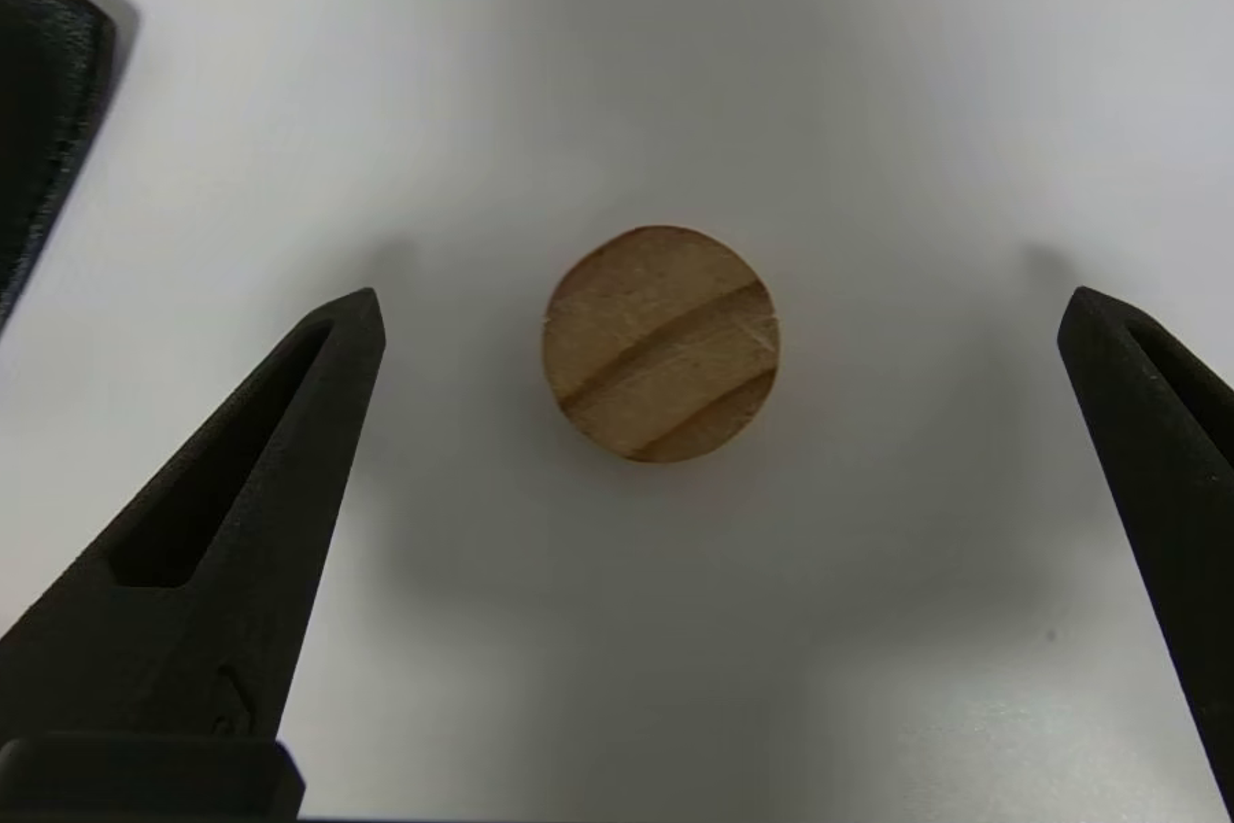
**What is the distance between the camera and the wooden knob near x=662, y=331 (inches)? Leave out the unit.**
5.0

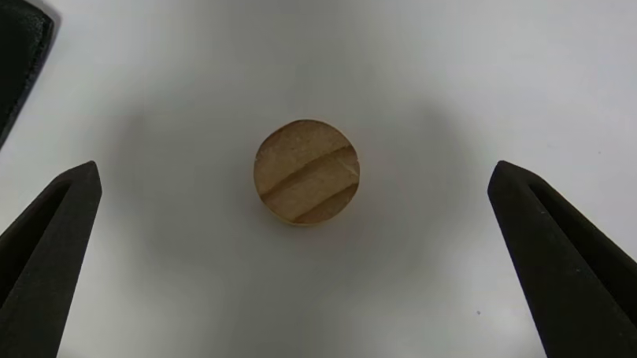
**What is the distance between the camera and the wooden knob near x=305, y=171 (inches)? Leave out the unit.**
6.4

